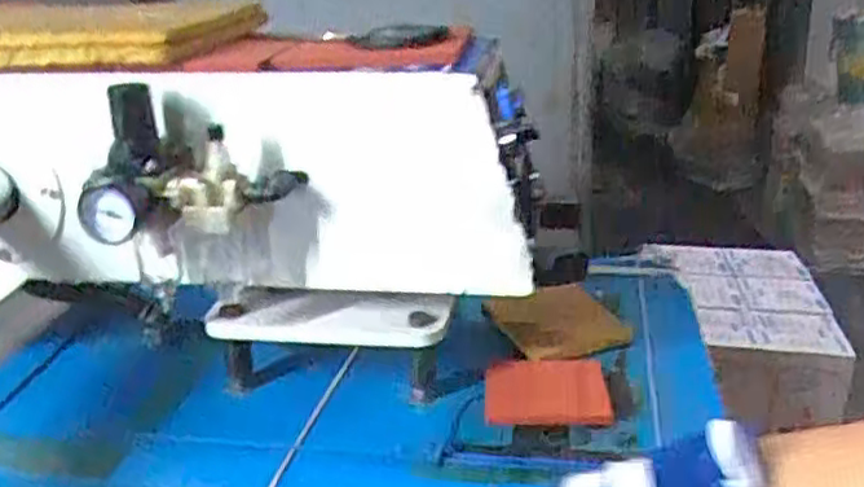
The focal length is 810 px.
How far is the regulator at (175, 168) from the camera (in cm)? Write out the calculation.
Edges: (87, 179), (308, 179)
Actual size: about 14.8 cm
Size in pixels = 308 - 87 = 221 px
Depth = focal length * actual size / size in pixels = 810 * 14.8 / 221 = 54.2 cm
